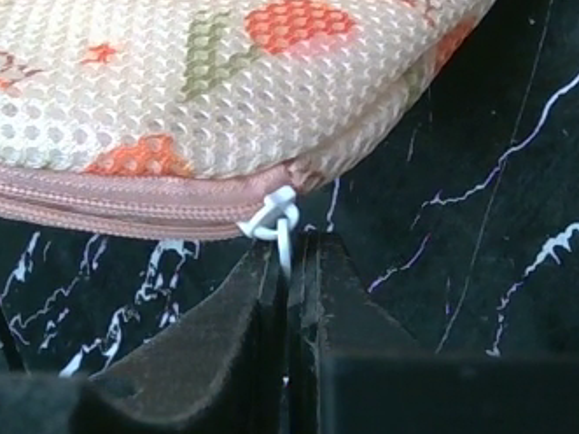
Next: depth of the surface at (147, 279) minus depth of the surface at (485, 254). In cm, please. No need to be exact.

10 cm more distance.

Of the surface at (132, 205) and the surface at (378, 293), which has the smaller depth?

Closer: the surface at (132, 205)

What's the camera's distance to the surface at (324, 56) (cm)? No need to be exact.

The depth is 14 cm.

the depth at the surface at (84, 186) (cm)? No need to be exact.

About 12 cm from the camera.

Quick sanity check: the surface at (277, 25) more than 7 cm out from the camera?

Yep

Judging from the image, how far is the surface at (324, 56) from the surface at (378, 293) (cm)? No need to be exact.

Just about 10 cm.

